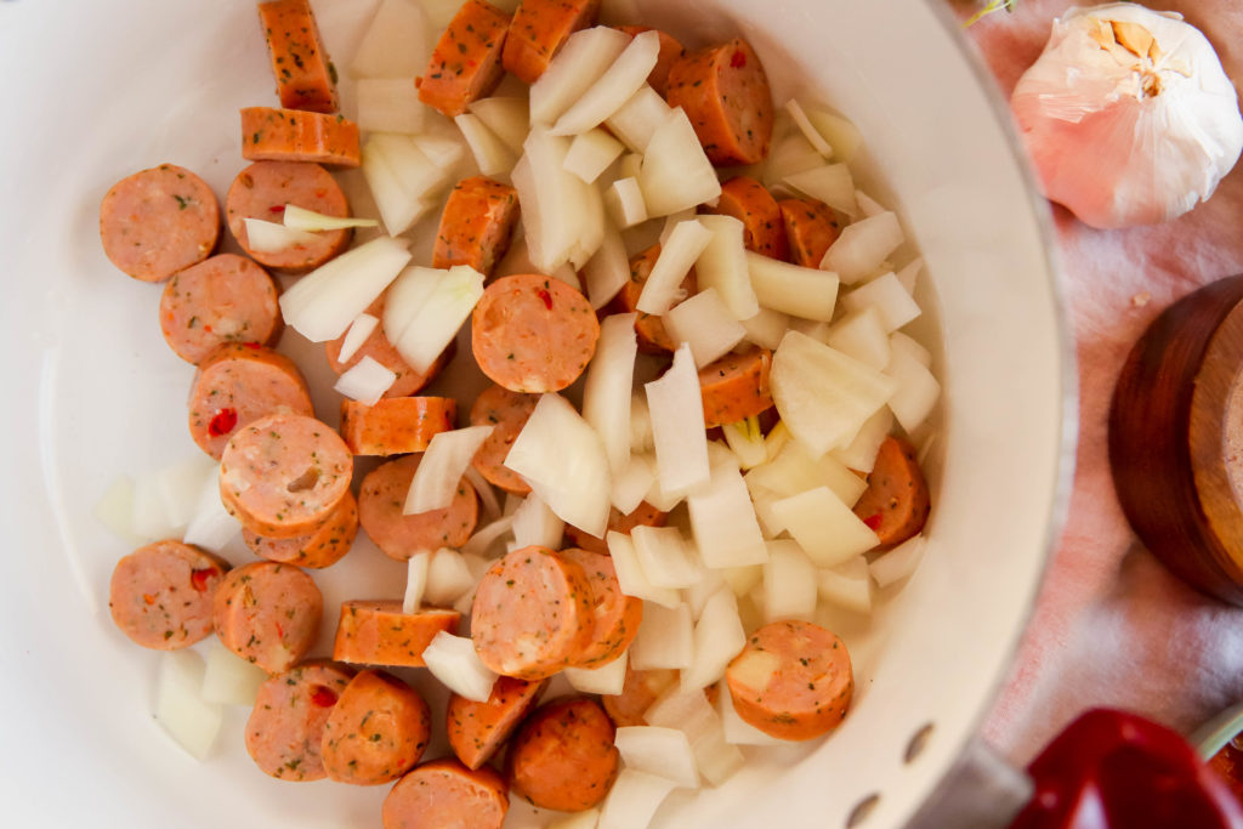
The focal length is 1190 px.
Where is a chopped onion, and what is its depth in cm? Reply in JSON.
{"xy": [679, 425], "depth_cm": 24.1}
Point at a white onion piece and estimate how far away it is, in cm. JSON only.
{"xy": [612, 387], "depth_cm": 24.6}
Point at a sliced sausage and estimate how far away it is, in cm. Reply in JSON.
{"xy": [285, 475], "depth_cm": 24.4}
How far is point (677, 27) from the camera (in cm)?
25.7
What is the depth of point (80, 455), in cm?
26.9
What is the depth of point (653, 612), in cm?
25.3
